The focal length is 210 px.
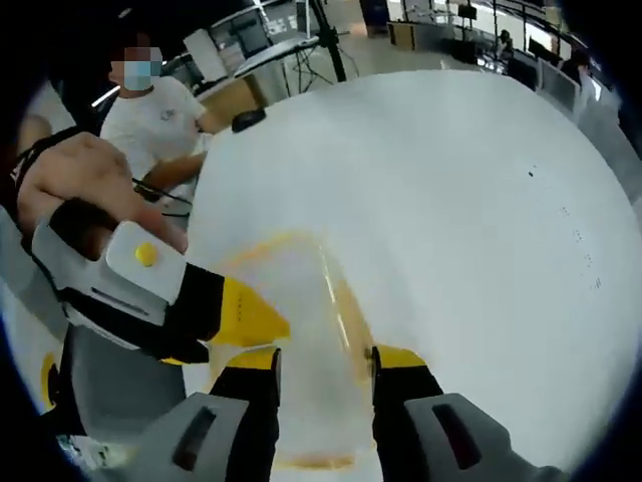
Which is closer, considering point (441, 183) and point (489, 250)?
point (489, 250)

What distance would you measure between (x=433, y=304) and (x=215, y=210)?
0.349 metres

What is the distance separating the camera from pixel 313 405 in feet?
0.541

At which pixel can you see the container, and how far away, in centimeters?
(301, 331), 20.3 centimeters

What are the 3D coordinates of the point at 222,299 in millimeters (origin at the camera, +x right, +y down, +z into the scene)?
(-46, 23, 85)

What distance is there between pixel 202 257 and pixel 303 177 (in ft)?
0.646

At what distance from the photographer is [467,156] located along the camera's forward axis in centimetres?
25.0

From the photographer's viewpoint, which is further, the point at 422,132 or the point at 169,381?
the point at 422,132

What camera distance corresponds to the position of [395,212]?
0.237m

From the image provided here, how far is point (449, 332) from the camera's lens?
163 millimetres

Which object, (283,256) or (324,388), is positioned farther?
(283,256)

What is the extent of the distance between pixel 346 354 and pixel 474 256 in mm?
168

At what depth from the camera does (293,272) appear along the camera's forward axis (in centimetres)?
23.6

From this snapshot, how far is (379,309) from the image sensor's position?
0.194m

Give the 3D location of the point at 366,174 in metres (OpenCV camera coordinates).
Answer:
(0.057, -0.101, 0.276)

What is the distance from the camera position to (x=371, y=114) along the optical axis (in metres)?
0.349

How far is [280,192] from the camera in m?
0.302

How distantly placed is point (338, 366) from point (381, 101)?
480 millimetres
